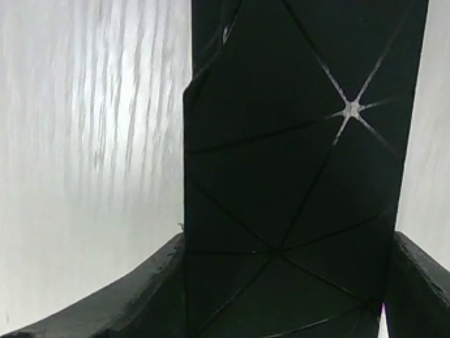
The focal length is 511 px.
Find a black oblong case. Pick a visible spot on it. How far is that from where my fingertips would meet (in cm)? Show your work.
Where the fingertips would meet: pixel (291, 242), depth: about 14.9 cm
Black oblong case: pixel (298, 195), depth: about 12.0 cm
Ahead = object depth - fingertip depth = 12.0 - 14.9 = -2.9 cm
Right of the fingertips: about 0.2 cm
Down from the fingertips: about -1.4 cm
Distance = sqrt(ahead^2 + right^2 + down^2) = sqrt((-2.9)^2 + 0.2^2 + (-1.4)^2) = 3.2 cm
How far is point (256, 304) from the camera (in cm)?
12.9
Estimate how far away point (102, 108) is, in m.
0.148
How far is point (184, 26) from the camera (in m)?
0.140
